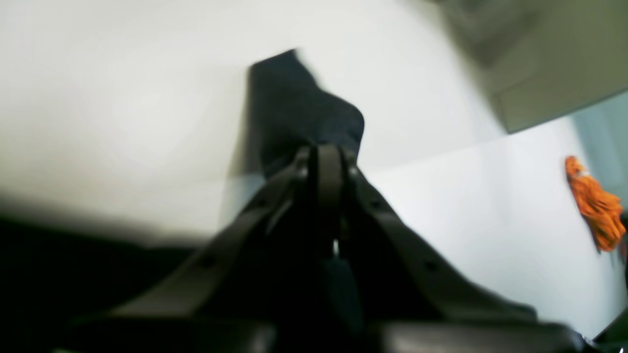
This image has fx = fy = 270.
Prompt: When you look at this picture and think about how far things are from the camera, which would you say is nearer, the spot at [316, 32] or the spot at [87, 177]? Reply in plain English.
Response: Measured from the camera, the closer of the spot at [316, 32] and the spot at [87, 177] is the spot at [87, 177].

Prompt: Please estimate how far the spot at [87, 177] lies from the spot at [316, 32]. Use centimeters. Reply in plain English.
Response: Measured point to point, the spot at [87, 177] and the spot at [316, 32] are 27.0 cm apart.

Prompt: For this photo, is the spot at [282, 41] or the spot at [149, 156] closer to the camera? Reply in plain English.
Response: Measured from the camera, the closer of the spot at [282, 41] and the spot at [149, 156] is the spot at [149, 156].

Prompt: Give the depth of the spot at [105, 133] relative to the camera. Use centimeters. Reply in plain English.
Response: The distance from the camera to the spot at [105, 133] is 17.3 cm.

